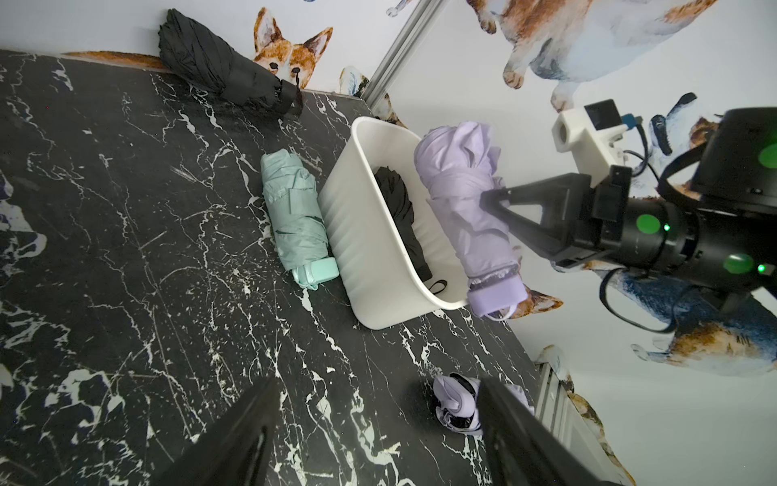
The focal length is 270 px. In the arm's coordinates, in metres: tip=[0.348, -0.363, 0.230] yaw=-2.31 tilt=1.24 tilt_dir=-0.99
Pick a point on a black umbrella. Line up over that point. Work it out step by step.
Black umbrella: at (195, 53)
Where the gripper would land: (232, 439)
Error right in the image ~ -0.170 m
Error up in the image ~ 0.343 m
Image right, in the arm's axes = (cos(yaw), sin(yaw)) = (cos(-2.31), sin(-2.31)) = (-0.674, -0.739)
Image up, in the arm's axes = (-sin(yaw), cos(yaw)) = (0.739, -0.674)
Move = error right * image right + error up * image up = -0.170 * (-0.674, -0.739) + 0.343 * (0.739, -0.674) = (0.368, -0.106) m
New position = tip + move = (0.348, -0.363) + (0.368, -0.106) = (0.716, -0.469) m
Length of the move = sqrt(0.368**2 + (-0.106)**2) = 0.383 m
Already lined up (within 0.02 m)? 0.383 >= 0.02, so no
